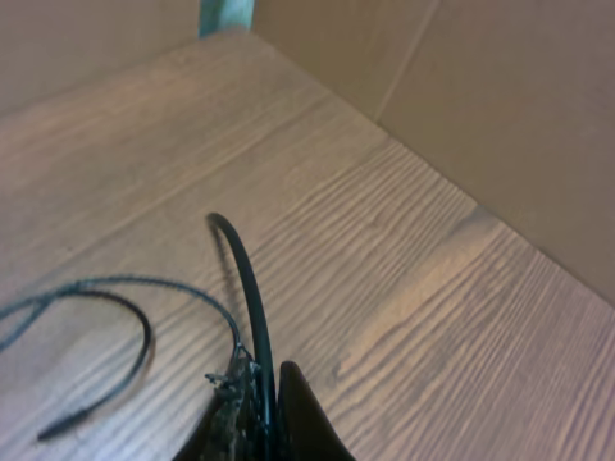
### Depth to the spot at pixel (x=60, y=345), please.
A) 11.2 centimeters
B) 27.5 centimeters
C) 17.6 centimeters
B) 27.5 centimeters

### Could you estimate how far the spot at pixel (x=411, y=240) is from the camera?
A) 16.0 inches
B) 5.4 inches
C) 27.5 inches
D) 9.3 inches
A) 16.0 inches

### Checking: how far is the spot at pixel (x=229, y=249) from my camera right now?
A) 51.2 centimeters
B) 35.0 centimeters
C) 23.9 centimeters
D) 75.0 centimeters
B) 35.0 centimeters

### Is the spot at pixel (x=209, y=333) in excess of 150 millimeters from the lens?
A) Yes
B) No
A) Yes

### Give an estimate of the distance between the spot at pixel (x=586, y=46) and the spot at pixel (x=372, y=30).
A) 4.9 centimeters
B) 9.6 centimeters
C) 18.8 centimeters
C) 18.8 centimeters

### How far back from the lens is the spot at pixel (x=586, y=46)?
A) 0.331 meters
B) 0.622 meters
A) 0.331 meters

